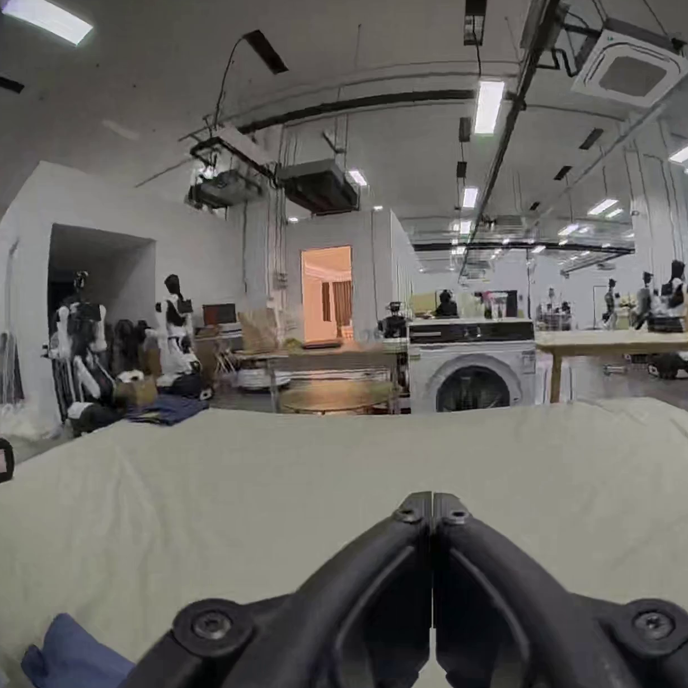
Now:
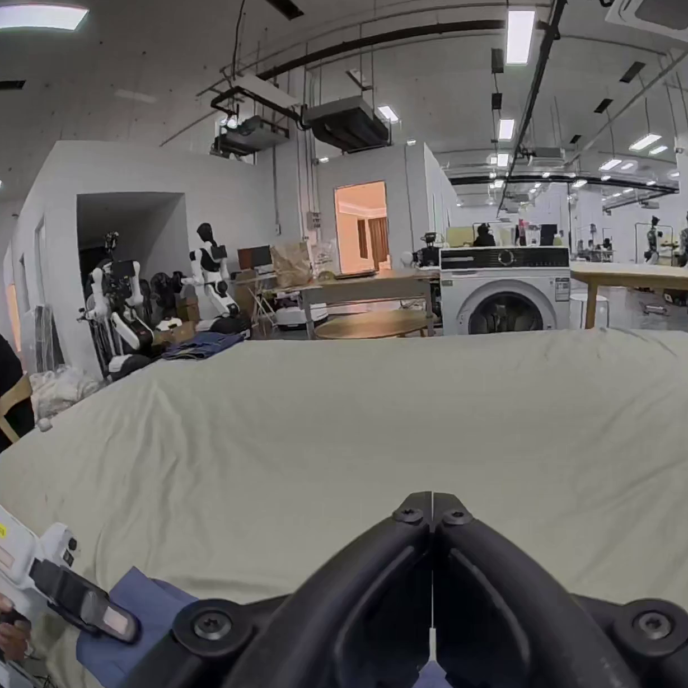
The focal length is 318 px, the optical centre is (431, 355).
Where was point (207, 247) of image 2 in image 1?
[173, 299]
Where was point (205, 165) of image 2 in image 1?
[178, 214]
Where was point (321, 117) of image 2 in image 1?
[294, 177]
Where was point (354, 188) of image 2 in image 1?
[321, 251]
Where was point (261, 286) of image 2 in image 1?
[224, 346]
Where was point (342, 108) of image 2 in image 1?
[314, 170]
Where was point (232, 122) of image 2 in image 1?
[208, 173]
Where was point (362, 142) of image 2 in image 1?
[331, 205]
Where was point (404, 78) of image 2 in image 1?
[376, 143]
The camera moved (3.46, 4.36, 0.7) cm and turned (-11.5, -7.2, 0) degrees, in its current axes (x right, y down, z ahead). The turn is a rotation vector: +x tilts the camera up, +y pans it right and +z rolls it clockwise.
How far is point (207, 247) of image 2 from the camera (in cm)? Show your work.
Match in image 1: (173, 299)
Lens distortion: too large to triangulate
Depth by eye ≈ 306.4 cm
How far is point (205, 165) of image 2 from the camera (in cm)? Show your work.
Match in image 1: (178, 214)
Lens distortion: too large to triangulate
Depth by eye ≈ 382.2 cm
